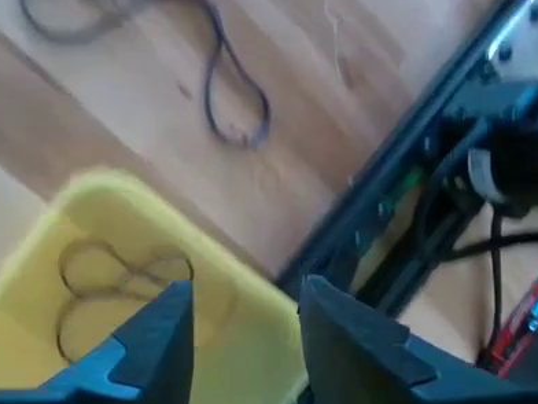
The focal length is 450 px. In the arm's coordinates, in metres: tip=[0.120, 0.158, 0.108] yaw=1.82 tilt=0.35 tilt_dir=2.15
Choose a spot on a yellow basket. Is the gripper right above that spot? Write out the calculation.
Yellow basket: pixel (11, 344)
Going straight down, the gripper lands at: (154, 201)
Error right in the image ~ -0.071 m
Error up in the image ~ -0.063 m
Image right, in the arm's axes = (cos(yaw), sin(yaw)) = (cos(1.82), sin(1.82)) = (-0.247, 0.969)
Image up, in the arm's axes = (-sin(yaw), cos(yaw)) = (-0.969, -0.247)
Move = error right * image right + error up * image up = -0.071 * (-0.247, 0.969) + (-0.063) * (-0.969, -0.247) = (0.079, -0.053) m
Target = tip + move = (0.120, 0.158) + (0.079, -0.053) = (0.199, 0.105) m
Length of the move = sqrt(0.079**2 + (-0.053)**2) = 0.095 m
Lined up (within 0.02 m)? 0.095 >= 0.02, so no
